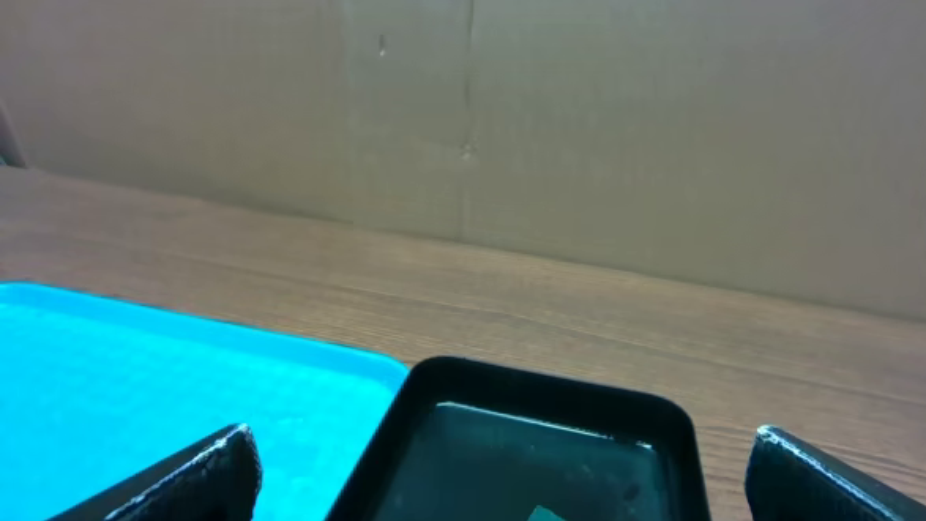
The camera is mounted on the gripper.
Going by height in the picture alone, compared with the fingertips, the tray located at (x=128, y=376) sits higher.
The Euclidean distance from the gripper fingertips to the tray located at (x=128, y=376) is 0.393 m.
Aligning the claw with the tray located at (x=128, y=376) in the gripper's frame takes 0.275 m to the left and 0.158 m down.
